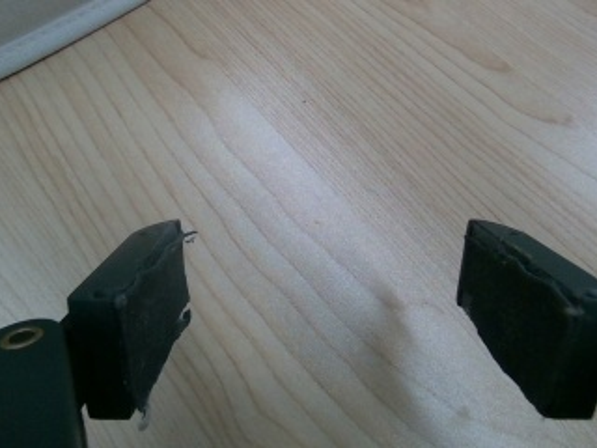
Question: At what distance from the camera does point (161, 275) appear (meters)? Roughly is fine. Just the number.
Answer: 0.08

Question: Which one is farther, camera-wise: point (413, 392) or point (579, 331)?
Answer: point (413, 392)

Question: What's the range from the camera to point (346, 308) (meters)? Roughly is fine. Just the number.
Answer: 0.14

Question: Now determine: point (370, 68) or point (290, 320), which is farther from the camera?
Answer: point (370, 68)

